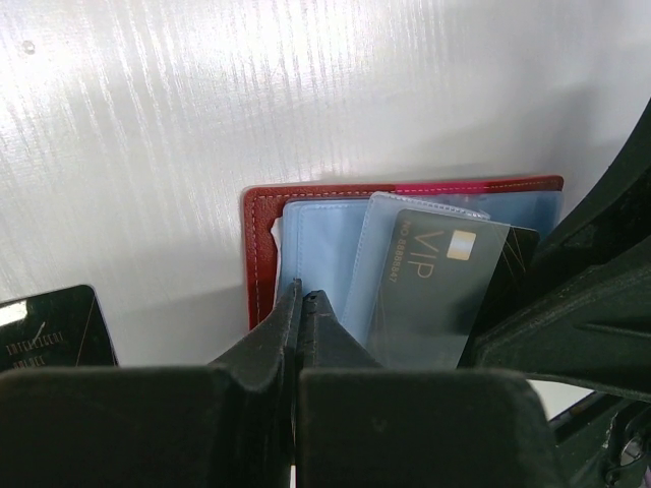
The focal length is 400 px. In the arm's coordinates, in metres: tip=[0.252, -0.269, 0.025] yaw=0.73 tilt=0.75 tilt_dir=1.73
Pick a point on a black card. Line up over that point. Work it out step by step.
Black card: pixel (51, 330)
Going straight down, the gripper lands at: (298, 288)
Offset right in the picture ≈ -0.084 m
Offset up in the picture ≈ 0.000 m
Picture right, in the arm's axes = (cos(yaw), sin(yaw)) = (cos(0.73), sin(0.73)) = (0.745, 0.667)
Picture up, in the arm's axes = (-sin(yaw), cos(yaw)) = (-0.667, 0.745)
Move = offset right · picture right + offset up · picture up = -0.084 · (0.745, 0.667) + 0.000 · (-0.667, 0.745) = (-0.063, -0.056) m
Target = tip + move = (0.252, -0.269) + (-0.063, -0.056) = (0.189, -0.325) m
Distance to move = √((-0.063)² + (-0.056)²) = 0.084 m
Lined up before the move (within 0.02 m)? 0.084 ≥ 0.02, so no
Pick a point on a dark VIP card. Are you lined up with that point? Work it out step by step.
Dark VIP card: pixel (448, 280)
Going straight down, the gripper lands at: (298, 288)
Offset right in the picture ≈ 0.046 m
Offset up in the picture ≈ 0.007 m
Picture right, in the arm's axes = (cos(yaw), sin(yaw)) = (cos(0.73), sin(0.73)) = (0.745, 0.667)
Picture up, in the arm's axes = (-sin(yaw), cos(yaw)) = (-0.667, 0.745)
Move = offset right · picture right + offset up · picture up = 0.046 · (0.745, 0.667) + 0.007 · (-0.667, 0.745) = (0.030, 0.036) m
Target = tip + move = (0.252, -0.269) + (0.030, 0.036) = (0.282, -0.233) m
Distance to move = √(0.030² + 0.036²) = 0.047 m
Lined up (within 0.02 m)? 0.047 ≥ 0.02, so no
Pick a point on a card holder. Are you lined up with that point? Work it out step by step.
Card holder: pixel (262, 244)
Going straight down, the gripper lands at: (298, 288)
Offset right in the picture ≈ -0.015 m
Offset up in the picture ≈ 0.021 m
Picture right, in the arm's axes = (cos(yaw), sin(yaw)) = (cos(0.73), sin(0.73)) = (0.745, 0.667)
Picture up, in the arm's axes = (-sin(yaw), cos(yaw)) = (-0.667, 0.745)
Move = offset right · picture right + offset up · picture up = -0.015 · (0.745, 0.667) + 0.021 · (-0.667, 0.745) = (-0.025, 0.006) m
Target = tip + move = (0.252, -0.269) + (-0.025, 0.006) = (0.227, -0.263) m
Distance to move = √((-0.025)² + 0.006²) = 0.026 m
Lined up (within 0.02 m)? 0.026 ≥ 0.02, so no
